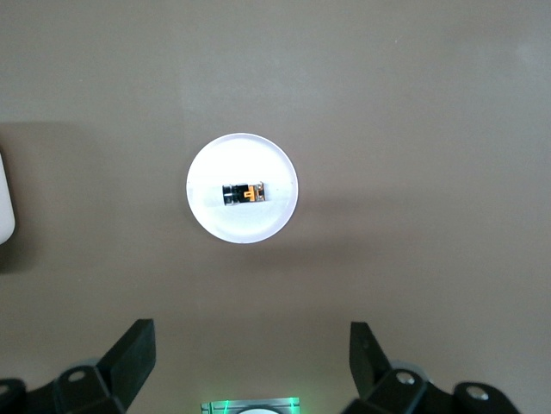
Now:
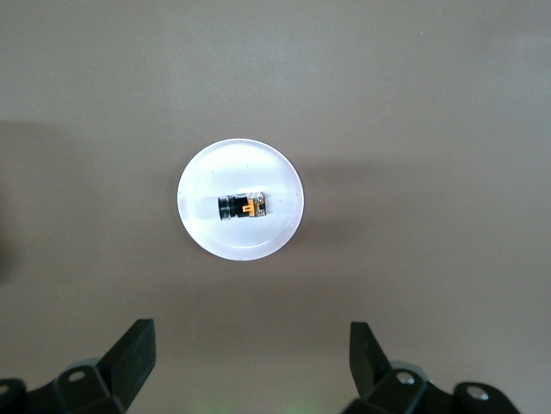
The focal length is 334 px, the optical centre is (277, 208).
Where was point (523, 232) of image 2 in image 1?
[496, 215]
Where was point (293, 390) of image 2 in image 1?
[292, 370]
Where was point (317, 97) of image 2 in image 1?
[308, 97]
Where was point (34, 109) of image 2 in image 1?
[62, 110]
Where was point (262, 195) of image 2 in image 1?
[261, 183]
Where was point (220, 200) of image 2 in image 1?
[224, 187]
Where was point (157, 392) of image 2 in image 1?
[166, 373]
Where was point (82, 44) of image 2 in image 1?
[106, 55]
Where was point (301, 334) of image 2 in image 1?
[299, 314]
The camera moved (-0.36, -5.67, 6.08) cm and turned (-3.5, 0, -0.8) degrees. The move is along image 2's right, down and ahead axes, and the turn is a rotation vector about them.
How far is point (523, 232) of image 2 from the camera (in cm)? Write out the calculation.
In image 1: (496, 215)
Lens distortion: small
With the camera's turn undone = (496, 215) rotated by (3.5, 0, 0.8) degrees = (496, 198)
Disparity in y = 198 - 232 = -34 px
Pixels from centre = 198 - 208 = -10 px
Depth = (focal length * move down - pixels from centre * move ahead) / disparity = (334 * (-5.67) - (-10) * 6.08) / (-34) = (-1893.78 - (-60.8)) / (-34) = -1832.98 / (-34) = 53.9 cm
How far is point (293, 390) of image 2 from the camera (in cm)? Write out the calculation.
In image 1: (292, 370)
Lens distortion: small
With the camera's turn undone = (292, 370) rotated by (3.5, 0, 0.8) degrees = (290, 346)
Disparity in y = 346 - 390 = -44 px
Pixels from centre = 346 - 208 = 138 px
Depth = (focal length * move down - pixels from centre * move ahead) / disparity = (334 * (-5.67) - 138 * 6.08) / (-44) = (-1893.78 - 839.04) / (-44) = -2732.82 / (-44) = 62.1 cm
